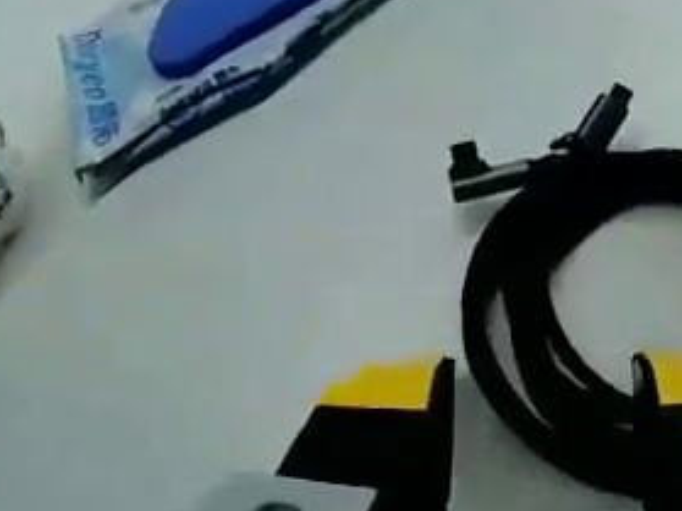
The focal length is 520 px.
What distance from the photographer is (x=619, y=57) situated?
15.9 centimetres

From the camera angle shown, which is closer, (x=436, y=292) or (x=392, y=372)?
(x=392, y=372)

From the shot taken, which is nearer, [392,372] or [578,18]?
[392,372]

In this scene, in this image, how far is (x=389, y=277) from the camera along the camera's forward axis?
15.8 centimetres

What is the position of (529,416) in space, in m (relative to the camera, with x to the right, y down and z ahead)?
(0.045, 0.043, 0.123)

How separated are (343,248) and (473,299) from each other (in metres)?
0.048

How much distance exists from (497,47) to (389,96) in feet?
0.151

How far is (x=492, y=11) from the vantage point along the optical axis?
188 millimetres

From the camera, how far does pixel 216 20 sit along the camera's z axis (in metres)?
0.226

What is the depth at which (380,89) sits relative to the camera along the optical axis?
0.623ft

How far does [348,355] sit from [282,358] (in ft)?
0.072

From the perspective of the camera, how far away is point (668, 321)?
121mm

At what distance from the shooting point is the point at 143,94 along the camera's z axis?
0.751ft

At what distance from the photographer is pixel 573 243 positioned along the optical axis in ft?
0.456

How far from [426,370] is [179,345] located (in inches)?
4.00

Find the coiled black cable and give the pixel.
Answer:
[661, 306]

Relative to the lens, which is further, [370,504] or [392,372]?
[392,372]

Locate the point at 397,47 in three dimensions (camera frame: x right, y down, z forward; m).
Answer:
(0.020, -0.083, 0.197)
